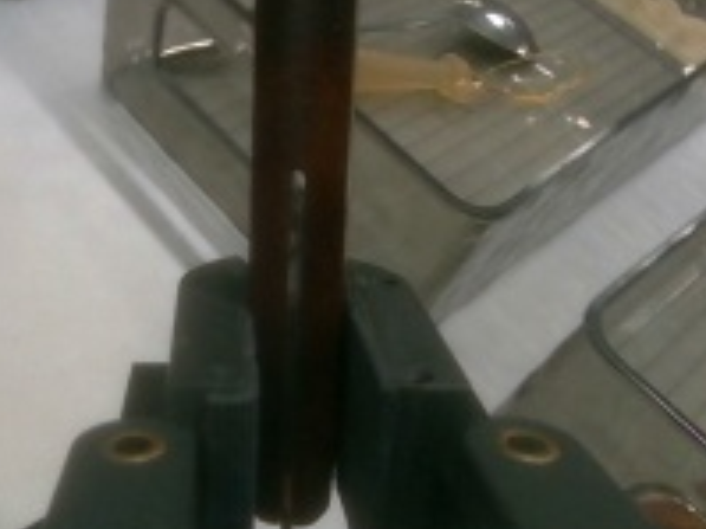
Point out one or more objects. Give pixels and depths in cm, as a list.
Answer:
- handle (303, 111): 7.1 cm

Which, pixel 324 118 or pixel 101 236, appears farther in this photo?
pixel 101 236

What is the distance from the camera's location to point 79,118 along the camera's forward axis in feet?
0.87

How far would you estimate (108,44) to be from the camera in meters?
0.26

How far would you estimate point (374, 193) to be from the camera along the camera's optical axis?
0.662 feet

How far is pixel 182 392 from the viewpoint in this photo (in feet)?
0.23

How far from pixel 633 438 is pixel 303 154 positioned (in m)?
0.13

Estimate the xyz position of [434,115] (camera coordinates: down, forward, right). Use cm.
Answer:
(-6.0, 32.3, 3.2)

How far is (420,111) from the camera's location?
0.32 m

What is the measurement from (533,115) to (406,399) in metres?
0.29

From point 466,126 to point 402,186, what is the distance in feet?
0.46

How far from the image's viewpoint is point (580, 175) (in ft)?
0.78

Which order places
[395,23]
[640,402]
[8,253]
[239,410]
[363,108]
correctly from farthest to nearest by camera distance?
[395,23]
[363,108]
[8,253]
[640,402]
[239,410]

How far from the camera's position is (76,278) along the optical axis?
22.8cm

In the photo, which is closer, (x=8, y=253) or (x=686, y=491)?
(x=686, y=491)

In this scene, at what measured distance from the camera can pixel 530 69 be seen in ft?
1.19

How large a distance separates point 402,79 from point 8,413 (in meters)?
0.20

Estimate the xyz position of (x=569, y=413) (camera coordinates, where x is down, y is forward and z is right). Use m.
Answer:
(0.035, 0.189, 0.049)
